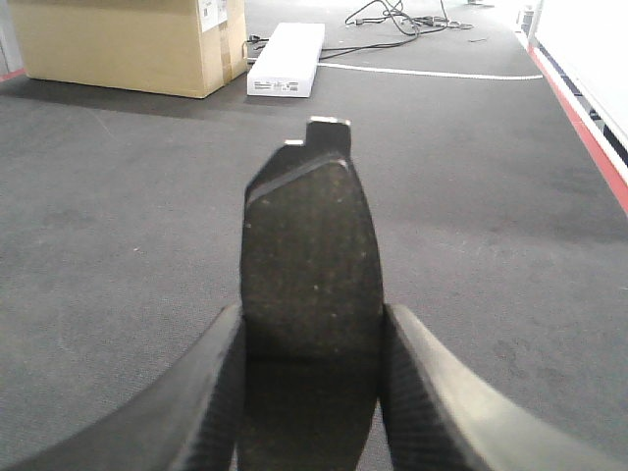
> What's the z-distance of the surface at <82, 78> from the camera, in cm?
109.6
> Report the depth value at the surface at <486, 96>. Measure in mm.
1074
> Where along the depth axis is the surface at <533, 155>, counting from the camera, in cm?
81.6
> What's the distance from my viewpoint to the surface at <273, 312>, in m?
0.118
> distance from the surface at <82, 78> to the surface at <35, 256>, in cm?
67.1
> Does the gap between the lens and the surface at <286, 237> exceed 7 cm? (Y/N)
Y
